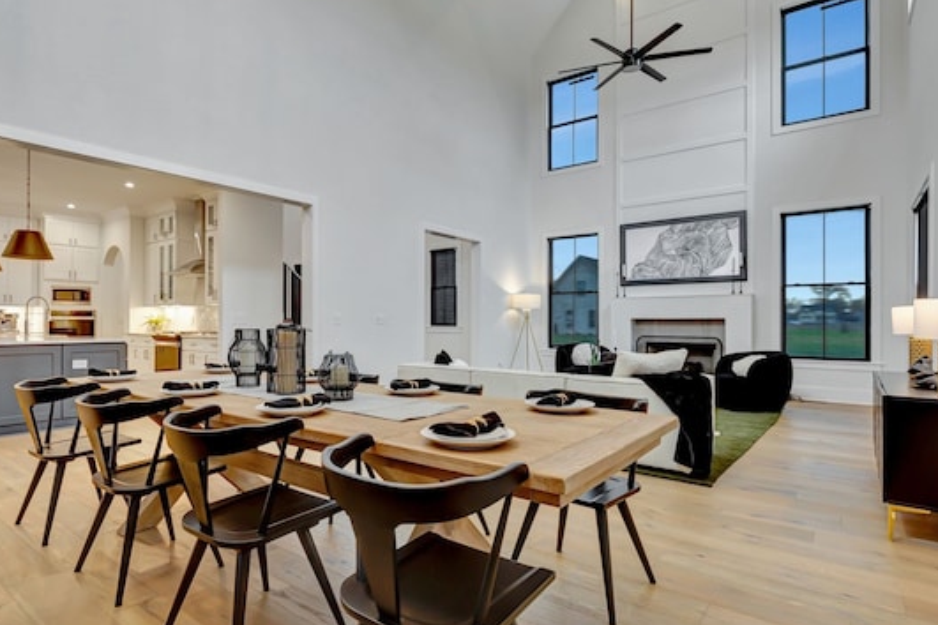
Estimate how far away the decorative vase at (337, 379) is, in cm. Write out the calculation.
Opposite edges: (331, 350), (331, 401)
Physical size ≈ 20.7 cm
Apparent size = 401 - 350 = 51 px
Focal length ≈ 550 px
Distance from the camera = focal length * physical size / apparent size = 550 * 20.7 / 51 = 223.2 cm
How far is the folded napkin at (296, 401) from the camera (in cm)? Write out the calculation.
Opposite edges: (263, 404), (330, 397)
Physical size ≈ 25.0 cm
Apparent size = sqrt((330 - 263)^2 + (404 - 397)^2) = 67 px
Distance from the camera = focal length * physical size / apparent size = 550 * 25.0 / 67 = 205.2 cm
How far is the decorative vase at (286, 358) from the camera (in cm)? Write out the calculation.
Opposite edges: (286, 323), (286, 395)
Physical size ≈ 31.0 cm
Apparent size = 395 - 323 = 72 px
Distance from the camera = focal length * physical size / apparent size = 550 * 31.0 / 72 = 236.8 cm
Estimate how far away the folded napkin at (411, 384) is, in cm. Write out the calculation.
Opposite edges: (389, 384), (433, 384)
Physical size ≈ 19.8 cm
Apparent size = 433 - 389 = 44 px
Distance from the camera = focal length * physical size / apparent size = 550 * 19.8 / 44 = 247.5 cm
